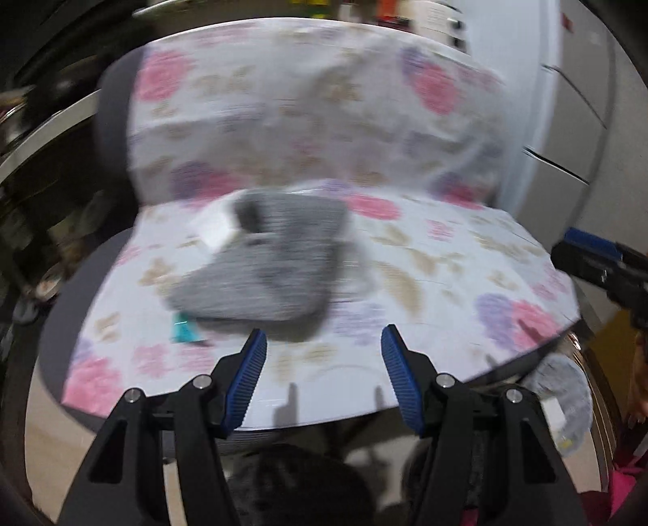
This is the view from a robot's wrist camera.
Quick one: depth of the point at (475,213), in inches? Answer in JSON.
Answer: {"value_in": 17.1}
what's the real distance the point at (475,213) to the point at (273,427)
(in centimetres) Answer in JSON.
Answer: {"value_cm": 50.6}
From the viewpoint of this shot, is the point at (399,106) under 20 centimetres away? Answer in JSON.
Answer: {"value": false}
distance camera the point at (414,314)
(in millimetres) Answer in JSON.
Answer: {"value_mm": 231}
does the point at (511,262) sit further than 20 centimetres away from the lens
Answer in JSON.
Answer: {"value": true}
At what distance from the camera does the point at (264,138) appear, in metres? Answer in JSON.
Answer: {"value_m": 0.342}
